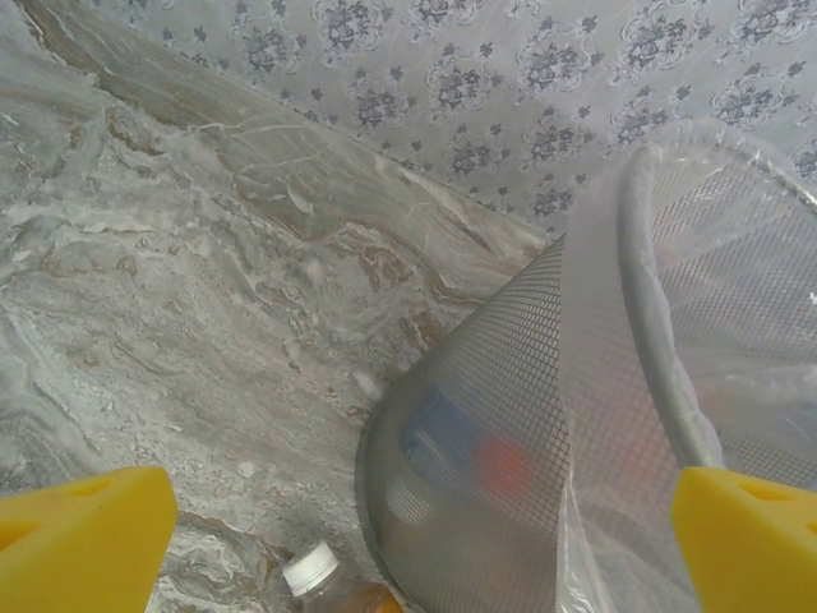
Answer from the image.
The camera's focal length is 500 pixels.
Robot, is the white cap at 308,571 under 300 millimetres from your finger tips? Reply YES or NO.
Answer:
YES
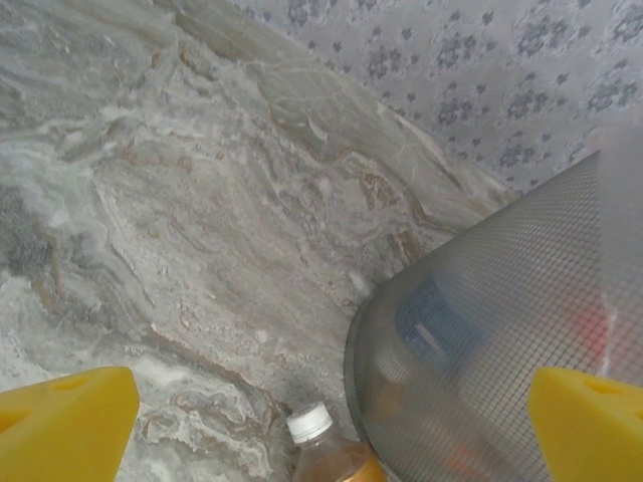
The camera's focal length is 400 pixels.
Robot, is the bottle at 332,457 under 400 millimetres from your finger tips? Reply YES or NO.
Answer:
YES
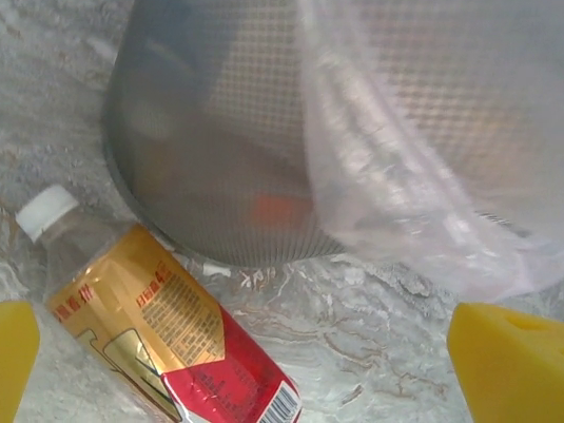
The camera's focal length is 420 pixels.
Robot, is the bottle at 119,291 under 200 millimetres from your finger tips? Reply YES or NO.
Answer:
YES
